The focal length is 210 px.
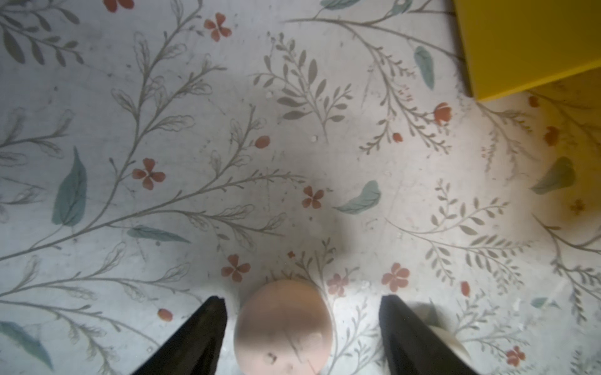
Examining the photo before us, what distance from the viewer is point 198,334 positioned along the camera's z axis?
72 mm

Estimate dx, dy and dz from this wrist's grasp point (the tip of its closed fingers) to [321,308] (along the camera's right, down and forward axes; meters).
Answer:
(0.010, 0.006, 0.009)

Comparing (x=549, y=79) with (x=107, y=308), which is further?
(x=107, y=308)

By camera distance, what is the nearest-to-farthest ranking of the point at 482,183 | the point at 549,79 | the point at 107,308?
the point at 549,79 < the point at 107,308 < the point at 482,183

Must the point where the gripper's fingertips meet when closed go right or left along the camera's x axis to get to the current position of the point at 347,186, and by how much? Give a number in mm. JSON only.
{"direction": "right", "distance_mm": 26}

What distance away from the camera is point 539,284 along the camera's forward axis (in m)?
0.138

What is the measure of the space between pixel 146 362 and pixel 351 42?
0.486ft

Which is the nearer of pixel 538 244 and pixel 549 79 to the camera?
pixel 549 79

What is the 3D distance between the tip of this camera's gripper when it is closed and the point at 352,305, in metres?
0.043

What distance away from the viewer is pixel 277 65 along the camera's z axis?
0.108m

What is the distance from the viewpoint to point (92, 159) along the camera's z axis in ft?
0.331

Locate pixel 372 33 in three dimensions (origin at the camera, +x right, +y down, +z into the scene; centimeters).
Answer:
(3.9, -7.7, 11.3)

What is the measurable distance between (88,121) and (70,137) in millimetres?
10

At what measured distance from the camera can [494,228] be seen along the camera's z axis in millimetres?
131

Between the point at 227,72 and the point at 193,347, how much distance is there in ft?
0.359

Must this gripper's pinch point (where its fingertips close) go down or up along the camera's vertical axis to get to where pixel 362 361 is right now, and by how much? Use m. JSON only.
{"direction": "down", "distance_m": 0.048}

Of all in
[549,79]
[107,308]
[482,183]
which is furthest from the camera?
[482,183]

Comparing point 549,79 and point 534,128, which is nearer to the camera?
point 549,79

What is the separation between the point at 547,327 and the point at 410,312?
14.5cm

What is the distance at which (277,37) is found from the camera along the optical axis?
10.7cm

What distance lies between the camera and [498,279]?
0.134m

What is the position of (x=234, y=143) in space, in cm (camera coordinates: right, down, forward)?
(-3.3, -2.1, 10.8)

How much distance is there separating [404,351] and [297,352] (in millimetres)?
48

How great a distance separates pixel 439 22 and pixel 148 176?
0.568 feet

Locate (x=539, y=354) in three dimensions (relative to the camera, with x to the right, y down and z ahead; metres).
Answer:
(0.162, 0.106, 0.143)

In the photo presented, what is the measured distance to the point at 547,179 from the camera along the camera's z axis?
13.3cm

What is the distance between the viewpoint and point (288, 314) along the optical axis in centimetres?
9.8
